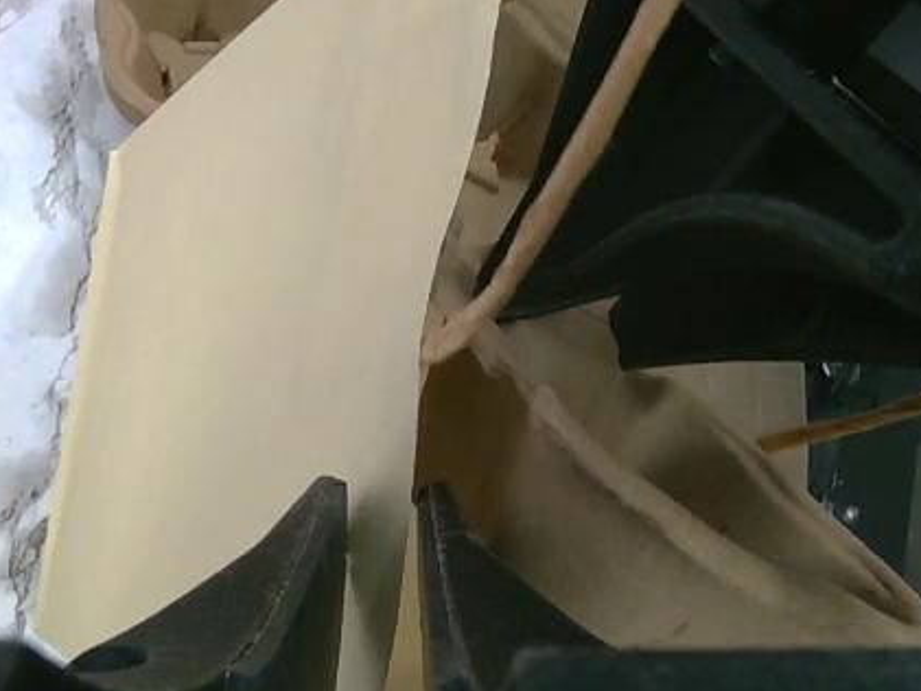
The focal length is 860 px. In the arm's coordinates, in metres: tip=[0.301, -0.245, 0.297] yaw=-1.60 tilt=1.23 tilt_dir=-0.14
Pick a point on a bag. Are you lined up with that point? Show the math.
Bag: pixel (261, 294)
Spot straight below the gripper: (380, 498)
Error right in the picture ≈ -0.020 m
Error up in the picture ≈ 0.052 m
Picture right, in the arm's axes = (cos(yaw), sin(yaw)) = (cos(-1.60), sin(-1.60)) = (-0.029, -1.000)
Picture up, in the arm's axes = (-sin(yaw), cos(yaw)) = (1.000, -0.029)
Move = error right × picture right + error up × picture up = -0.020 × (-0.029, -1.000) + 0.052 × (1.000, -0.029) = (0.053, 0.018) m
Goal = tip + move = (0.301, -0.245) + (0.053, 0.018) = (0.354, -0.227) m
Distance to move = √(0.053² + 0.018²) = 0.056 m
Lined up (within 0.02 m)? 0.056 ≥ 0.02, so no
